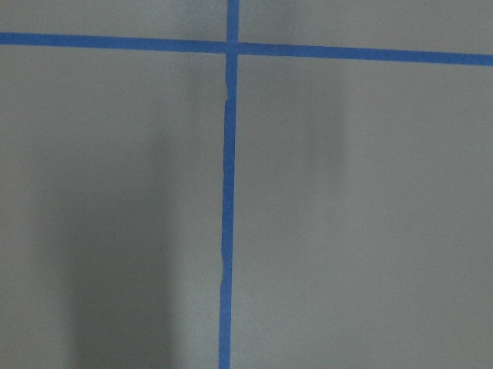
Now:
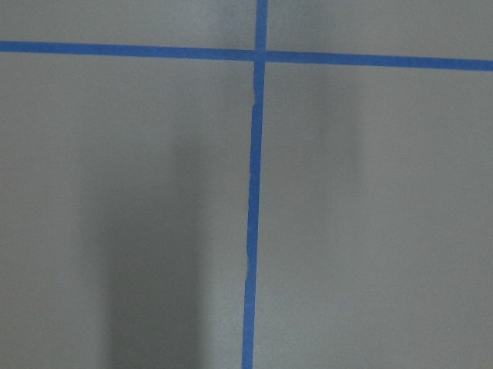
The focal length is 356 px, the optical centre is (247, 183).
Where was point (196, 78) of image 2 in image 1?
[164, 72]
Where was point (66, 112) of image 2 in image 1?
[21, 109]
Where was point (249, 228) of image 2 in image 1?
[223, 231]
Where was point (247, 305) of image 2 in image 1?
[223, 311]
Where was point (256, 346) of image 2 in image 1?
[233, 352]
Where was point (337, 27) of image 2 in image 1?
[313, 17]
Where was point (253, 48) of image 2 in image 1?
[224, 39]
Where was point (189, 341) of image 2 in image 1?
[162, 350]
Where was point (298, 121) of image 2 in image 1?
[273, 117]
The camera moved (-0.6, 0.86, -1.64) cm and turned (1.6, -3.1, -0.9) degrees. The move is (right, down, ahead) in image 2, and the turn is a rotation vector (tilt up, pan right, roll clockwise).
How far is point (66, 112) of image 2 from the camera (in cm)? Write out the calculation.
In image 1: (21, 109)
Lens distortion: small
Corrected for the turn = (21, 109) rotated by (-1.6, 3.1, 0.9) degrees = (49, 118)
Shift in x = 49 - 66 = -17 px
Pixels from centre = 49 - 247 = -198 px
Depth = (focal length * move right - pixels from centre * move ahead) / shift = (356 * (-0.6) - (-198) * (-1.64)) / (-17) = (-213.6 - 324.72) / (-17) = -538.32 / (-17) = 31.7 cm
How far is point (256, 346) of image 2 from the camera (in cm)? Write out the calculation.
In image 1: (233, 352)
Lens distortion: small
Corrected for the turn = (233, 352) rotated by (-1.6, 3.1, 0.9) degrees = (249, 364)
Shift in y = 364 - 346 = 18 px
Pixels from centre = 364 - 183 = 181 px
Depth = (focal length * move down - pixels from centre * move ahead) / shift = (356 * 0.86 - 181 * (-1.64)) / 18 = (306.16 - (-296.84)) / 18 = 603 / 18 = 33.5 cm
